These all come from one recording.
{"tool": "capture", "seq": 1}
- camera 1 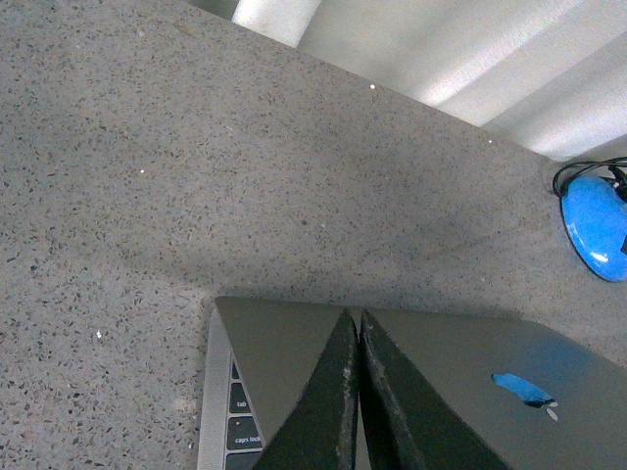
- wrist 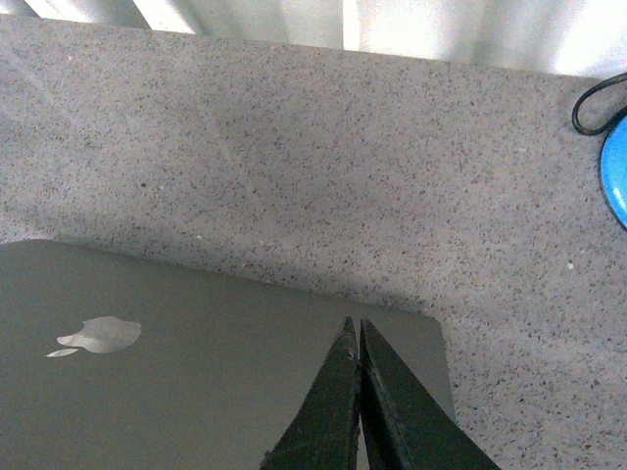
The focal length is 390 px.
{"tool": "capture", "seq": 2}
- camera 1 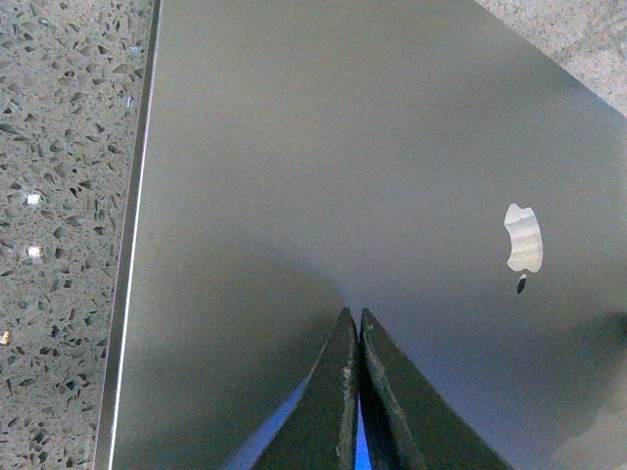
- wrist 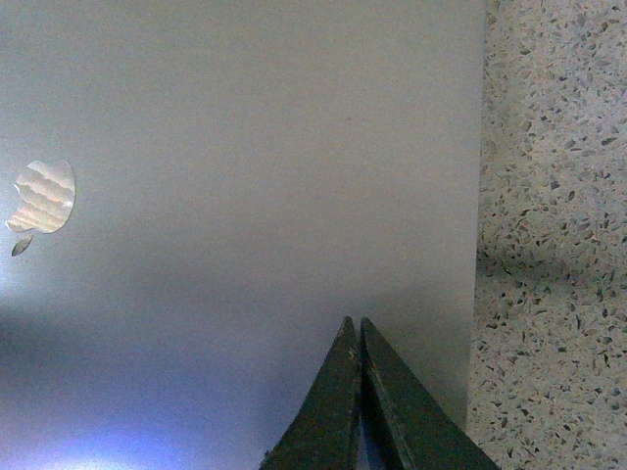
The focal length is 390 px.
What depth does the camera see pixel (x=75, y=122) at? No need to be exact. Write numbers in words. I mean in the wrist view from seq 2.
five inches

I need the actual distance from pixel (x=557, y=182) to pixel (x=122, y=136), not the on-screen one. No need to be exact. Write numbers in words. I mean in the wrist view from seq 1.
fourteen inches

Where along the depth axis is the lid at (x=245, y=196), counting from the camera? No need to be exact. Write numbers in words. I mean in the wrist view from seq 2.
four inches

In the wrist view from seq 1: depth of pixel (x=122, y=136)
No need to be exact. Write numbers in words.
thirteen inches

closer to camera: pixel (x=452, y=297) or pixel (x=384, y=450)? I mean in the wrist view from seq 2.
pixel (x=384, y=450)

